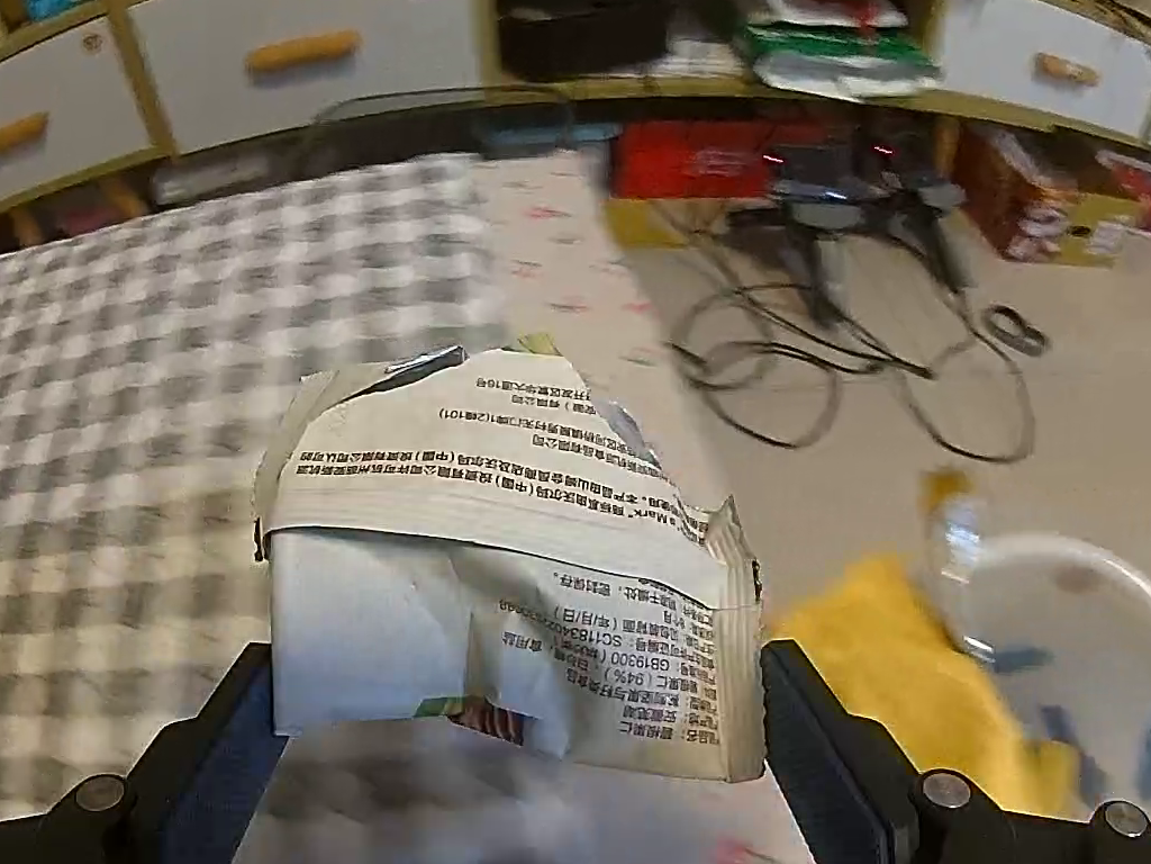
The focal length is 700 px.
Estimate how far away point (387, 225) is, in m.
0.330
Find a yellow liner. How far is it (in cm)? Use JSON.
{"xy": [914, 668], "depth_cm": 17.9}
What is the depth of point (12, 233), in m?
0.756
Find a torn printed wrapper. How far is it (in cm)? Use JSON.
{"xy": [509, 567], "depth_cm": 10.2}
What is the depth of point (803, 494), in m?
0.594
